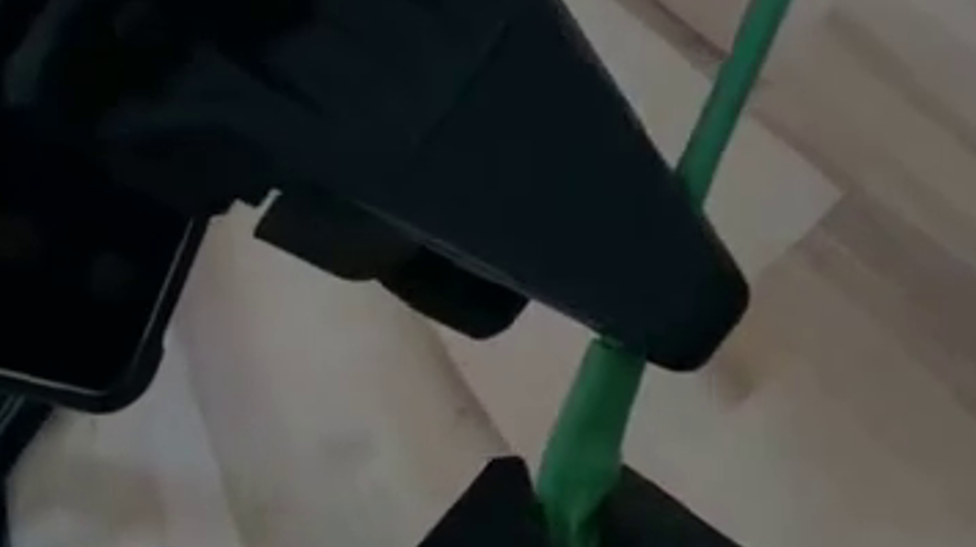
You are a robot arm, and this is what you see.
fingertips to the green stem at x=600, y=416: 0.021 metres
